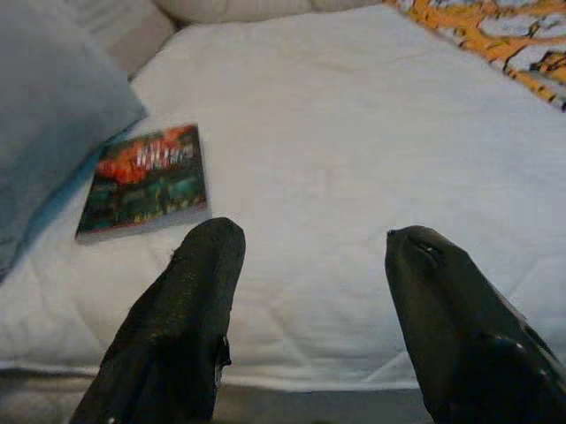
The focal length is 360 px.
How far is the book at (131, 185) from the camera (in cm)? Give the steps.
Real size ≈ 14.1 cm
Opposite edges: (87, 196), (202, 169)
Apparent size = sqrt((202 - 87)^2 + (196 - 169)^2) = 118 px
Distance from the camera = focal length * real size / apparent size = 360 * 14.1 / 118 = 43.0 cm
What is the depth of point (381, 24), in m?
0.956
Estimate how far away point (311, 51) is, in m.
0.842
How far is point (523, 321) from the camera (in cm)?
6.3
